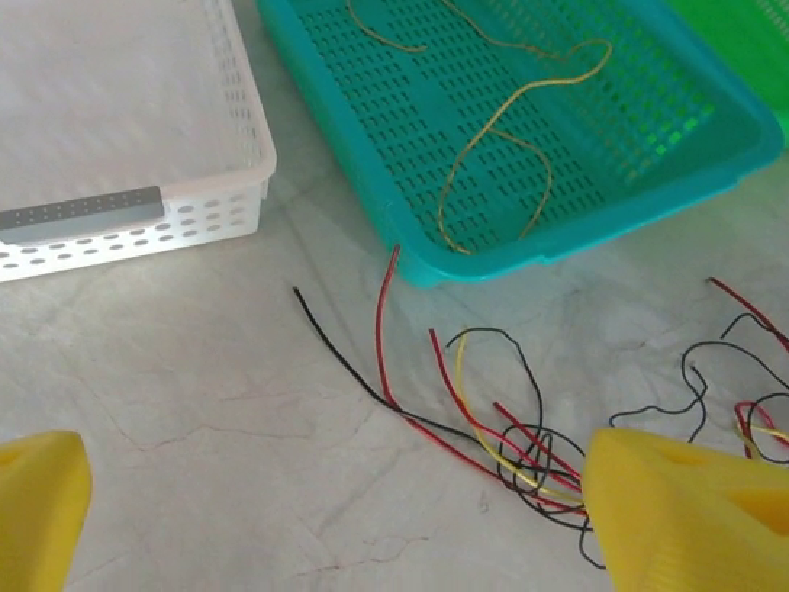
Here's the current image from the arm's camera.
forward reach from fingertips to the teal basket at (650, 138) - 329 millimetres
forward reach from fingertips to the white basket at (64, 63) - 377 millimetres
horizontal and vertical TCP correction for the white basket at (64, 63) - 201 millimetres to the left, 9 millimetres up
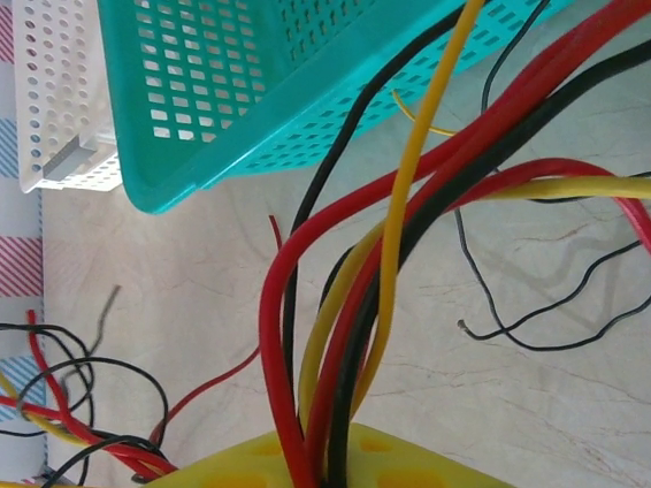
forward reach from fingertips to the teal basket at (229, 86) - 232 millimetres
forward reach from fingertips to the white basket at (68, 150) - 281 millimetres
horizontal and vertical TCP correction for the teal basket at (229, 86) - 55 millimetres to the left, 56 millimetres up
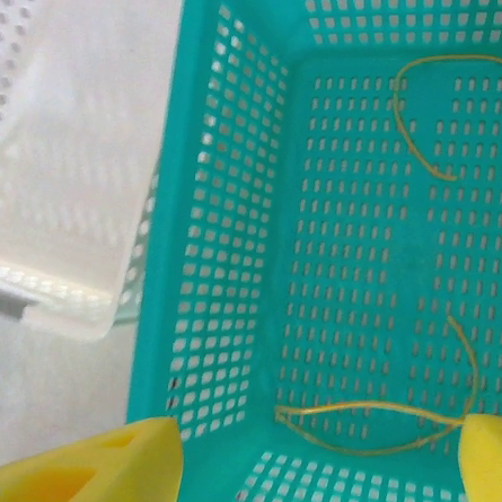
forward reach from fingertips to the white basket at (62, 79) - 339 millimetres
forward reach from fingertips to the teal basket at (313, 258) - 217 millimetres
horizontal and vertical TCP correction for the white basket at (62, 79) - 215 millimetres to the left, 55 millimetres up
